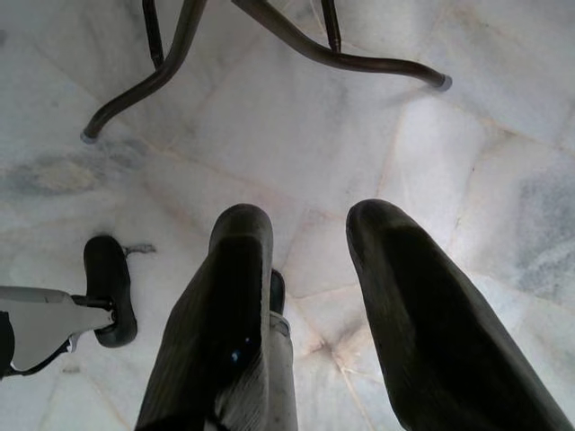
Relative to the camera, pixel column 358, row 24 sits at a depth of 0.645 metres.
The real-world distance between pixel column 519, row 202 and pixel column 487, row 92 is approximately 0.201 metres.
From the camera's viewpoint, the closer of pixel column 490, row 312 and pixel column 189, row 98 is pixel column 490, row 312.
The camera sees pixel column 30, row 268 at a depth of 0.662 metres.
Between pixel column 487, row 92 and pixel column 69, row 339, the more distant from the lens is pixel column 487, row 92.
